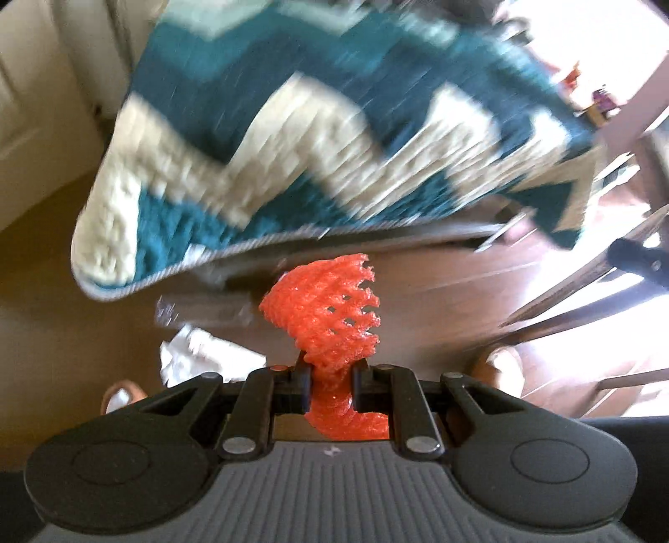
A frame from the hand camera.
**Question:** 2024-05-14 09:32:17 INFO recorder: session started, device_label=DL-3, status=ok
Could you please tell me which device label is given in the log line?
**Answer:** DL-3

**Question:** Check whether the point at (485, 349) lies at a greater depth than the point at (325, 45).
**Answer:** Yep

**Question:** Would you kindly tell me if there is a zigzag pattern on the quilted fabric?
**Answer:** Yes, there is.

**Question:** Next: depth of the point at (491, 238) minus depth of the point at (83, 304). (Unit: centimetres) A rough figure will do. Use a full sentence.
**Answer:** The camera's distance to the point at (491, 238) is greater than its distance to the point at (83, 304) by 12cm.

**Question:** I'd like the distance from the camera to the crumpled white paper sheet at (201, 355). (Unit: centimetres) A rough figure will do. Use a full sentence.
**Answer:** The distance from the camera to the crumpled white paper sheet at (201, 355) is 49cm.

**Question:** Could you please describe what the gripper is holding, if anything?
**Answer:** The gripper is holding a bright red-orange, net-textured object between its jaws.

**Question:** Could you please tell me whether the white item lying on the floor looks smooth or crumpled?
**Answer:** It looks crumpled.

